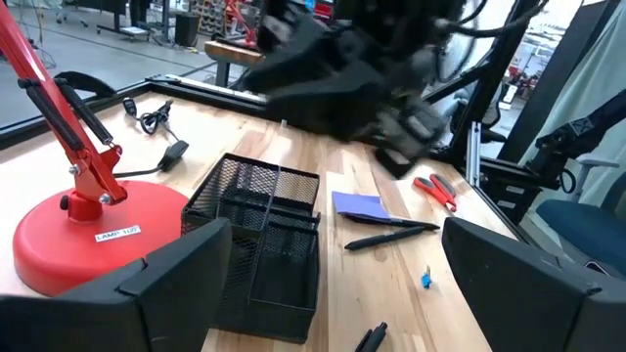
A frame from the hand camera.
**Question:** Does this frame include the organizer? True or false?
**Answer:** true

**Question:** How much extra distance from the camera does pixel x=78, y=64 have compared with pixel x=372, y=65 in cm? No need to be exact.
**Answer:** Something like 258 cm.

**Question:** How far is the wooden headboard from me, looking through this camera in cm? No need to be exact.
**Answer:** I don't see the wooden headboard anywhere in the frame.

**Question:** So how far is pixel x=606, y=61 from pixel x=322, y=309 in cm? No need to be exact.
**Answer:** Just about 189 cm.

